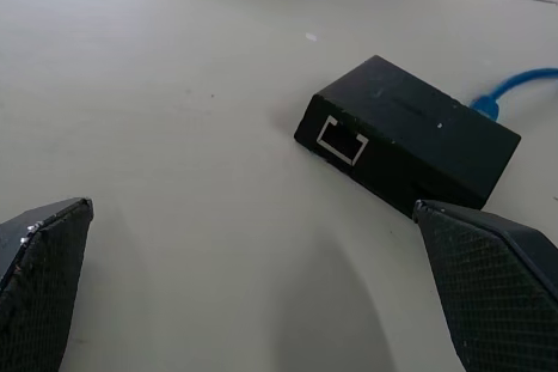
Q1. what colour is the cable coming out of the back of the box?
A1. bright blue

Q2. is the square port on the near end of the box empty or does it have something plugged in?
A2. it's empty, nothing is plugged into it.

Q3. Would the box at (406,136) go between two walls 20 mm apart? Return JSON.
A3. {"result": false}

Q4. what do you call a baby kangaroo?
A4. a joey

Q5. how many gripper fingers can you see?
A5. there are two gripper fingers in view.

